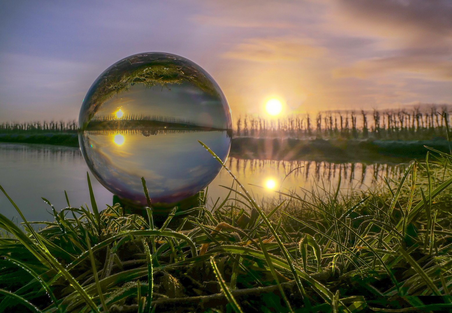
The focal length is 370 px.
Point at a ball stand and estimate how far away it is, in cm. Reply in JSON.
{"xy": [163, 209], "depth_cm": 20.5}
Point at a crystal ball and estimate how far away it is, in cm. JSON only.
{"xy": [154, 128], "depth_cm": 18.0}
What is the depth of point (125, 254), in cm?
14.1
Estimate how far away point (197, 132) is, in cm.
18.6
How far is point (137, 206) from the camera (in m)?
0.206
